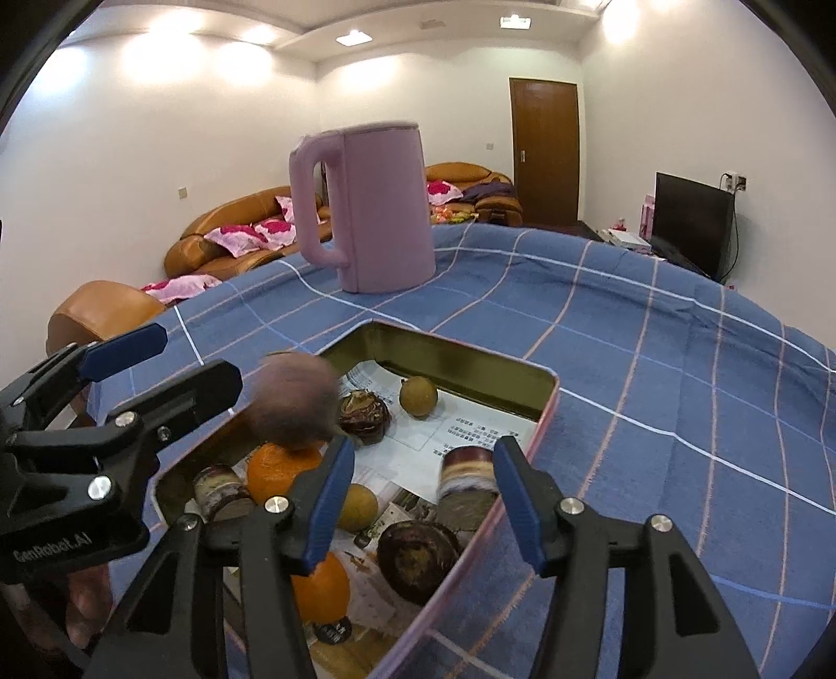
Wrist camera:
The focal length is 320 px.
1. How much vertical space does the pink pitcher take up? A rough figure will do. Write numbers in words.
nineteen centimetres
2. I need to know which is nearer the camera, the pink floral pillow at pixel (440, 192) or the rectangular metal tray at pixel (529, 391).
the rectangular metal tray
